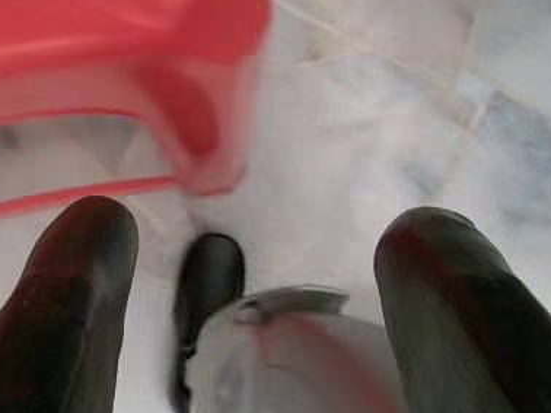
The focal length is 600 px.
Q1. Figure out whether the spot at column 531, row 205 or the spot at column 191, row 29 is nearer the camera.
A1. the spot at column 191, row 29

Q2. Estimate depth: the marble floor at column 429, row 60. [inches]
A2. 26.4 inches

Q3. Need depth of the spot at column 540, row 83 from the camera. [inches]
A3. 27.3 inches

